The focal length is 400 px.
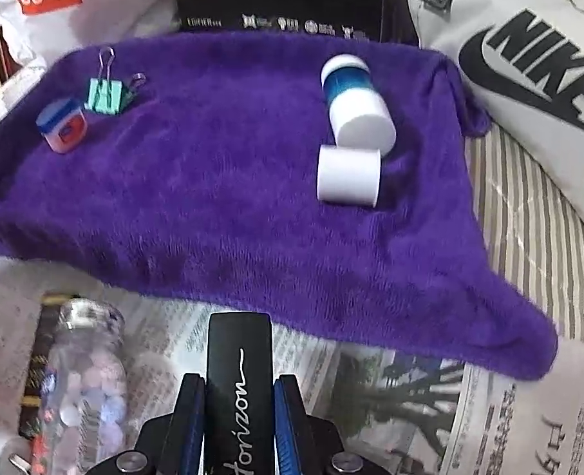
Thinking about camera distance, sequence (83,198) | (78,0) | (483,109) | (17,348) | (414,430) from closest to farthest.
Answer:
1. (414,430)
2. (17,348)
3. (83,198)
4. (483,109)
5. (78,0)

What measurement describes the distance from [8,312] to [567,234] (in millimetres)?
342

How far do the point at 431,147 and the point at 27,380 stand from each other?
24.7cm

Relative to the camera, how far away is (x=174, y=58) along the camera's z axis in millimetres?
303

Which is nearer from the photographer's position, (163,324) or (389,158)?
(163,324)

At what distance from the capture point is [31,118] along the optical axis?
0.888ft

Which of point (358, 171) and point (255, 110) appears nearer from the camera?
point (358, 171)

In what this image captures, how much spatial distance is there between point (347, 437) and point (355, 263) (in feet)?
0.229

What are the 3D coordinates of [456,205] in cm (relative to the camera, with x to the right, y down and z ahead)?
(7.7, -1.7, 17.5)

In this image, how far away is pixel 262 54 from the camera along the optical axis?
0.954 feet

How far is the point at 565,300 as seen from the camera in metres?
0.181

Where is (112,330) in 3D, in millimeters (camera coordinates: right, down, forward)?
(-76, 39, 153)

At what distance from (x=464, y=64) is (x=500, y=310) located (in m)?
0.199

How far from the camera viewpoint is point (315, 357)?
16.5 cm

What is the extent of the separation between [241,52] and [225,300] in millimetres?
214

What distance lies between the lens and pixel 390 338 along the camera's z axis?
6.37 inches

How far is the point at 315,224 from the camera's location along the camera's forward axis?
0.204 metres

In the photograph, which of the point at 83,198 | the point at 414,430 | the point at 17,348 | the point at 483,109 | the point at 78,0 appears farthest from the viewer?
the point at 78,0

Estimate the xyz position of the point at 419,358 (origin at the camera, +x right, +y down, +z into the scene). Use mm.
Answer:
(57, 51, 163)

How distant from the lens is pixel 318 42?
10.93 inches

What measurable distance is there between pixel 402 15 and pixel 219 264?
0.304 meters

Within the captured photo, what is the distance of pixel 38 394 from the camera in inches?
5.64
